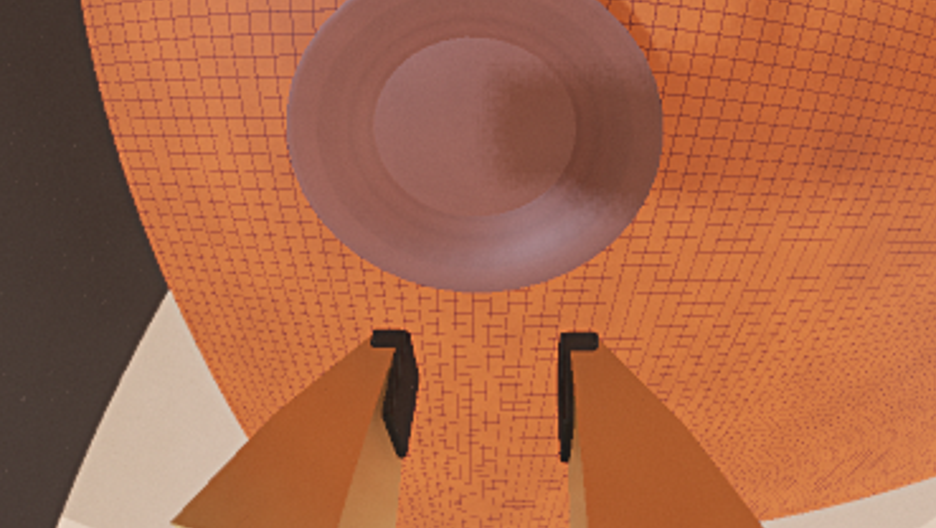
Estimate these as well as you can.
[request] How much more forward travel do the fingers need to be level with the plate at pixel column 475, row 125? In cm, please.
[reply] 11.0
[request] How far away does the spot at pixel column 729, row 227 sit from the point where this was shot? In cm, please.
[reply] 25.0
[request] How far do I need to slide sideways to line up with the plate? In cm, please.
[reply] left 1.1
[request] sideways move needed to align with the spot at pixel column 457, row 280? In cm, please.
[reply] left 2.2
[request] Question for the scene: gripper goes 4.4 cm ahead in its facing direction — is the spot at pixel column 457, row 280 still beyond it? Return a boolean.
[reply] true
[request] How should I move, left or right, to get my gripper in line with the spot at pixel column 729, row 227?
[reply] right
